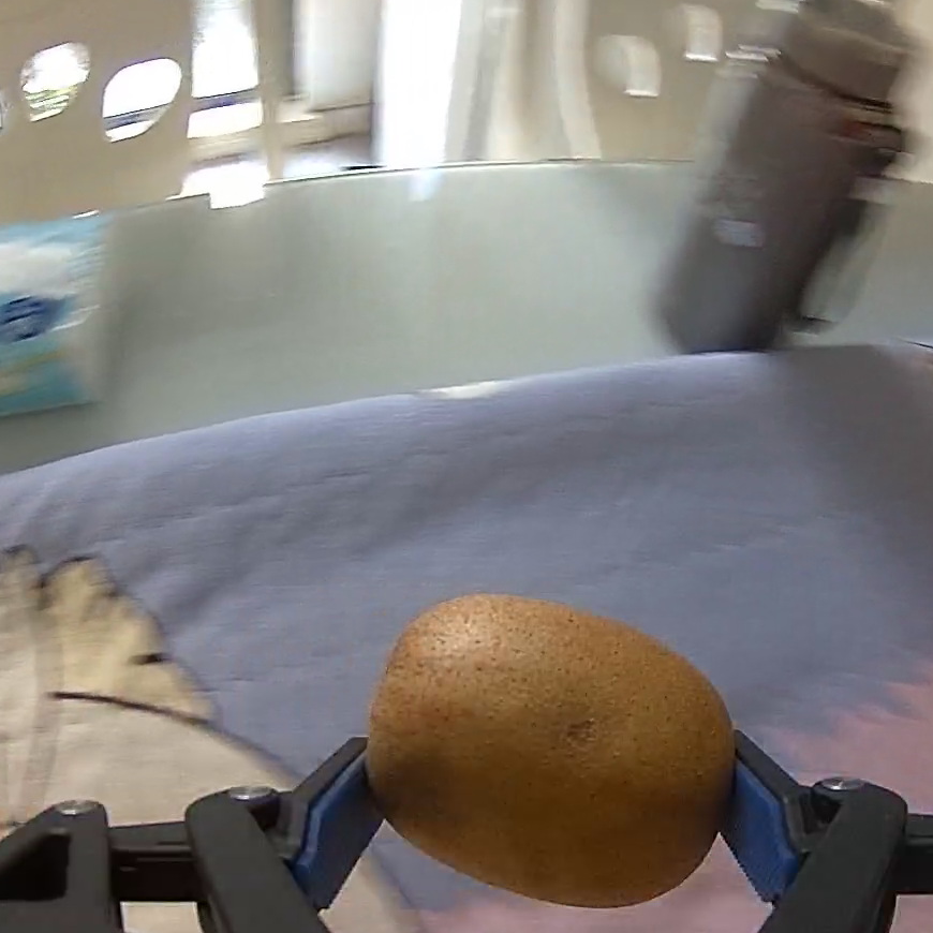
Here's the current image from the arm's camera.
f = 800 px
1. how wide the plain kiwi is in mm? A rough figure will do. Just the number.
58
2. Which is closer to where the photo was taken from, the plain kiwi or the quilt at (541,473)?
plain kiwi
